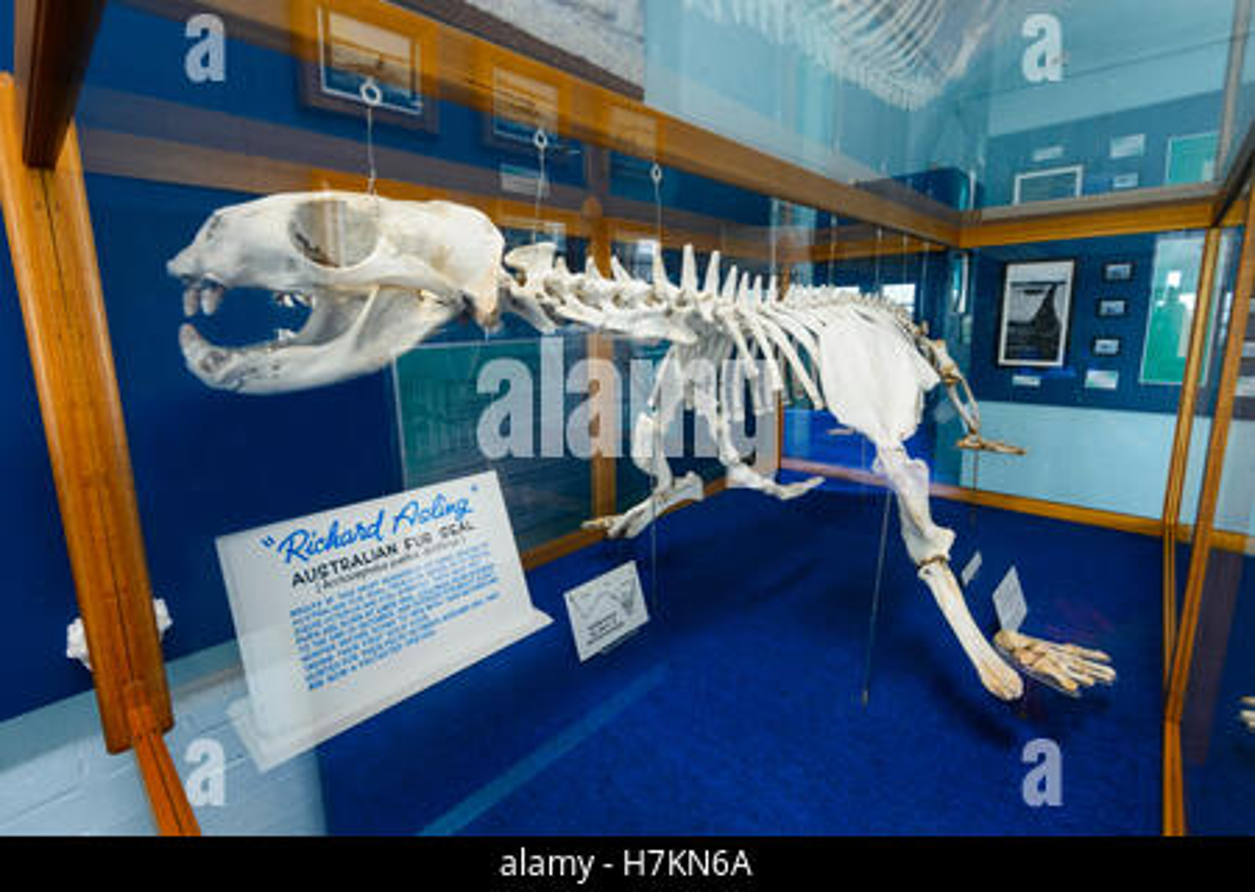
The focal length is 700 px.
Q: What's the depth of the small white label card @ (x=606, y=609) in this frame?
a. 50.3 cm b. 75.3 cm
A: b
